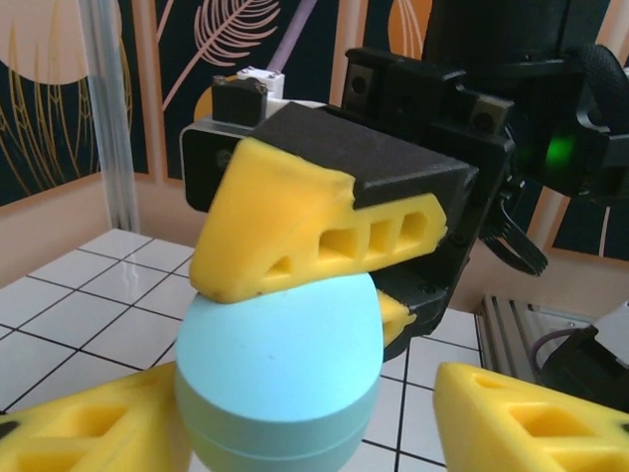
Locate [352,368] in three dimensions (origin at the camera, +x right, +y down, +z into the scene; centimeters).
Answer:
(0.6, 2.3, 6.8)

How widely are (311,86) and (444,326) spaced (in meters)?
0.43

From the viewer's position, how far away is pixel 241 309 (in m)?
0.08

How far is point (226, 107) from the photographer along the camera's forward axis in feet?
0.56

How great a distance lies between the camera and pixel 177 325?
1.789 ft

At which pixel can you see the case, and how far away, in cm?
[283, 356], 6.9 cm

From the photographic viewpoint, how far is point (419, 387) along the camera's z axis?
488 millimetres

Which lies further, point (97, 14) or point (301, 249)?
point (97, 14)

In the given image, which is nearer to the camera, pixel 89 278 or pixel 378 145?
pixel 378 145

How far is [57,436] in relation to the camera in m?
0.06

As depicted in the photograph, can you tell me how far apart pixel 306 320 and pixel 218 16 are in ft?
2.25

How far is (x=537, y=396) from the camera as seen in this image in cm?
7.4

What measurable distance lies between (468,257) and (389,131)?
2.01 inches

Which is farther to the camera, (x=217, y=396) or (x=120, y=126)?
(x=120, y=126)

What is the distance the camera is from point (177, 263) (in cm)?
69.1

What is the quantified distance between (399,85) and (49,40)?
2.285 ft

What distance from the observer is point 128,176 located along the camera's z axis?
30.65 inches

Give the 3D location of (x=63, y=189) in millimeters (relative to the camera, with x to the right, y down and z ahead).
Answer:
(-438, -81, 676)
